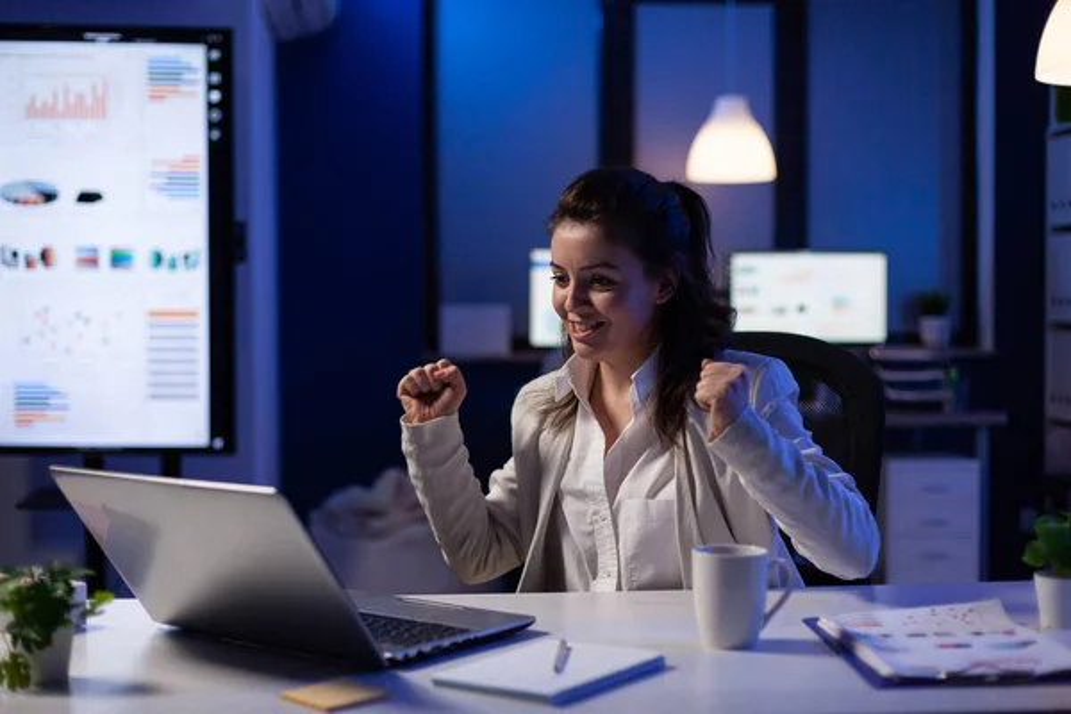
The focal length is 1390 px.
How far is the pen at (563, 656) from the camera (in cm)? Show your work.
Edges: (566, 639), (557, 674)
Physical span across the view: about 3.4 cm
Apparent span = sqrt((566 - 557)^2 + (674 - 639)^2) = 36 px
Distance from the camera = focal length * physical span / apparent span = 1390 * 3.4 / 36 = 131.3 cm
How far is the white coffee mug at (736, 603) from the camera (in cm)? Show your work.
Edges: (742, 544), (742, 649)
Physical span across the view: about 10.7 cm
Apparent span = 649 - 544 = 105 px
Distance from the camera = focal length * physical span / apparent span = 1390 * 10.7 / 105 = 141.6 cm
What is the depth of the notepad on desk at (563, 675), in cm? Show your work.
Edges: (433, 682), (664, 659)
Physical span across the view: about 21.7 cm
Apparent span = sqrt((664 - 433)^2 + (682 - 659)^2) = 232 px
Distance from the camera = focal length * physical span / apparent span = 1390 * 21.7 / 232 = 130.0 cm
